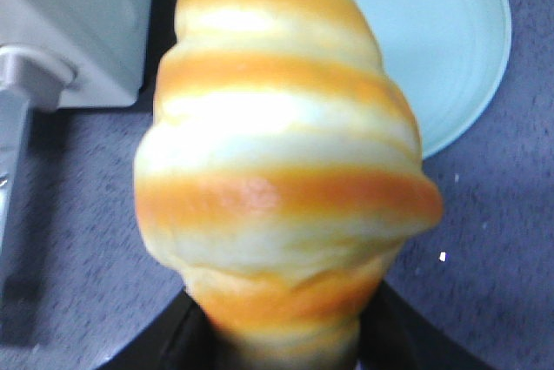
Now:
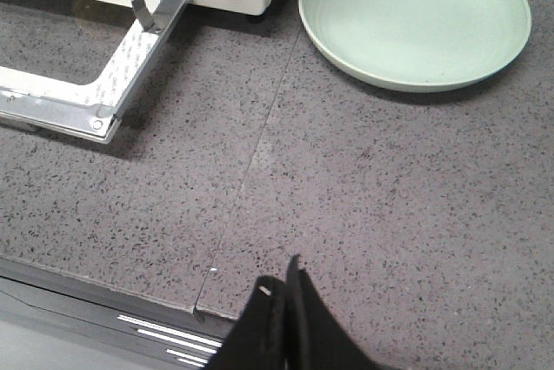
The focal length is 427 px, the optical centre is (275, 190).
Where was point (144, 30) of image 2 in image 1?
out of view
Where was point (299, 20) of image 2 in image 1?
hidden
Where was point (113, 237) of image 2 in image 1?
out of view
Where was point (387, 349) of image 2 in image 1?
out of view
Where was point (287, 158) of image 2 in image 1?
hidden
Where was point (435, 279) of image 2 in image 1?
out of view
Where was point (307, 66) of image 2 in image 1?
hidden
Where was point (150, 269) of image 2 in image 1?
out of view
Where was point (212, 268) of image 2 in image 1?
out of view
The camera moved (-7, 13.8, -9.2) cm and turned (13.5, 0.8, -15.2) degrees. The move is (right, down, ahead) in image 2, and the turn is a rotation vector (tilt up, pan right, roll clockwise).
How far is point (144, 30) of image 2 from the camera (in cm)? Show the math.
Match in image 1: out of view, so can't triangulate
Depth by eye: about 34.1 cm
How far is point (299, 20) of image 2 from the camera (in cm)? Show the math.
Match in image 1: hidden, so can't triangulate
Depth by eye: about 40.3 cm
